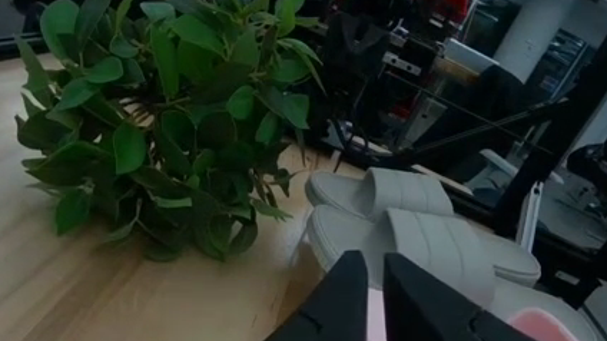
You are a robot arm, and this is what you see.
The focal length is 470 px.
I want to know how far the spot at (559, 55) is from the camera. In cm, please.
420.7 centimetres
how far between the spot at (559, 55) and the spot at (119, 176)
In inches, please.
186.7 inches
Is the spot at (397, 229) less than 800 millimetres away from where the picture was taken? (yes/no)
Yes
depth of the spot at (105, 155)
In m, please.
0.308 metres
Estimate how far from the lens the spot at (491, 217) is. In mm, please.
768 millimetres
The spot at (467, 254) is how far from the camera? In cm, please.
33.4 centimetres
